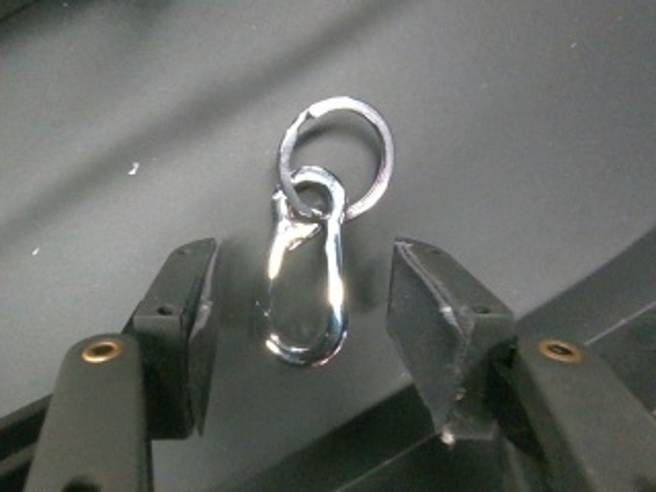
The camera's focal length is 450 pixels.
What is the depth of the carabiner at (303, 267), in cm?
11.9
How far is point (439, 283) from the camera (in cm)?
7.8
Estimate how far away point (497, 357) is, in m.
0.07
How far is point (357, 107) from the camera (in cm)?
11.6
